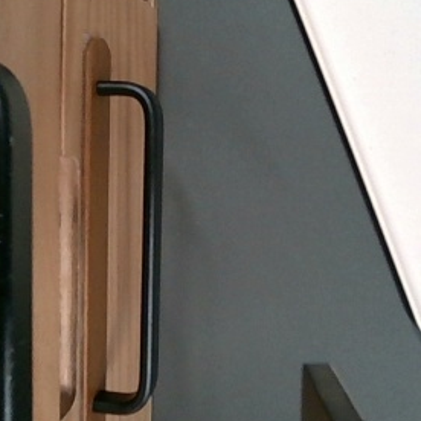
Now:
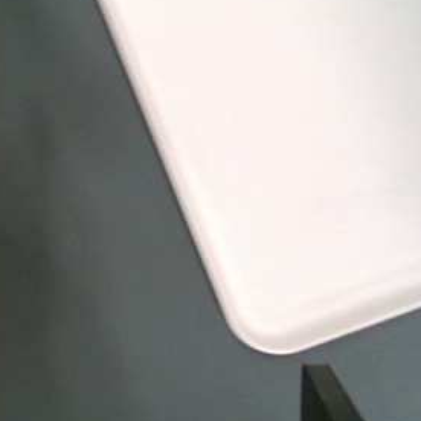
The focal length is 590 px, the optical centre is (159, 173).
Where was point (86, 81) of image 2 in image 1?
[277, 82]
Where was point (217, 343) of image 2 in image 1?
[401, 344]
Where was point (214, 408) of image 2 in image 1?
[395, 407]
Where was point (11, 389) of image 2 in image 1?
[193, 374]
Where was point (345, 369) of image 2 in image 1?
out of view
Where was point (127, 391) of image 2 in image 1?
hidden
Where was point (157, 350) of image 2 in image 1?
[339, 346]
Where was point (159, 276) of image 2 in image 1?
[344, 274]
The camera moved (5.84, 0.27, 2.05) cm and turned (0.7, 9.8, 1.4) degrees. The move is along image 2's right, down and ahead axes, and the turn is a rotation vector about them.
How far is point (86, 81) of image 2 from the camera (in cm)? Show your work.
Match in image 1: (277, 82)
Lens distortion: small
Without the rotation = (277, 82) rotated by (-0.7, -9.8, -1.4) degrees = (172, 89)
Disparity in x = 172 - 86 = 86 px
Pixels from centre = 172 - 159 = 13 px
Depth = (focal length * move right - pixels from centre * move ahead) / disparity = (590 * 5.84 - 13 * 2.05) / 86 = (3445.6 - 26.65) / 86 = 3418.95 / 86 = 39.8 cm
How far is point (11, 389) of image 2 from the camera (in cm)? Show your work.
Match in image 1: (193, 374)
Lens distortion: small
Without the rotation = (193, 374) rotated by (-0.7, -9.8, -1.4) degrees = (97, 383)
Disparity in x = 97 - 11 = 86 px
Pixels from centre = 97 - 159 = -62 px
Depth = (focal length * move right - pixels from centre * move ahead) / disparity = (590 * 5.84 - (-62) * 2.05) / 86 = (3445.6 - (-127.1)) / 86 = 3572.7 / 86 = 41.5 cm
